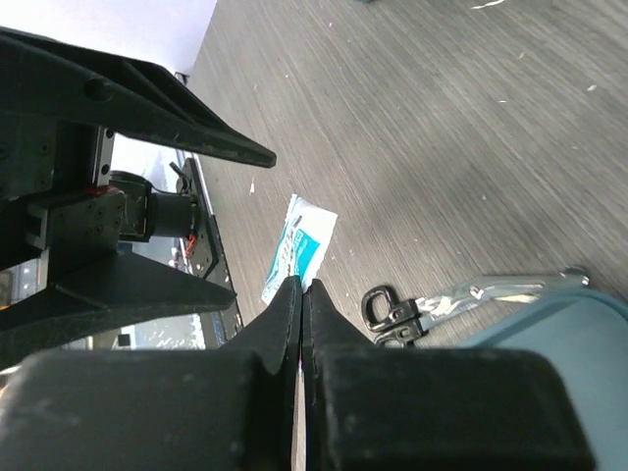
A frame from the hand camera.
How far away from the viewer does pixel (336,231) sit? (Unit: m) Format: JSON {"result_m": 0.323}
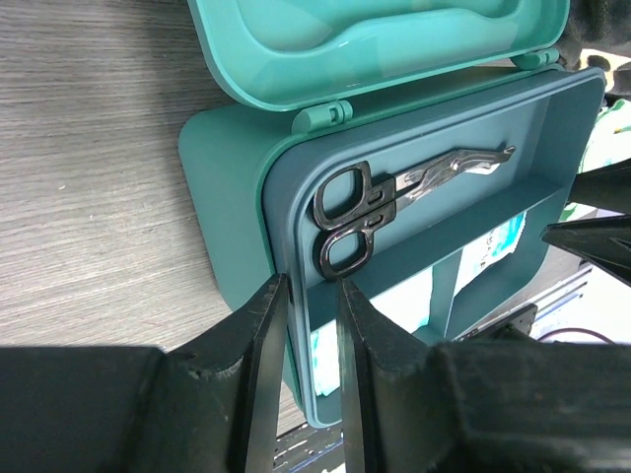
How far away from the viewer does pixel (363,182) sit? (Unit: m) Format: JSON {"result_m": 0.166}
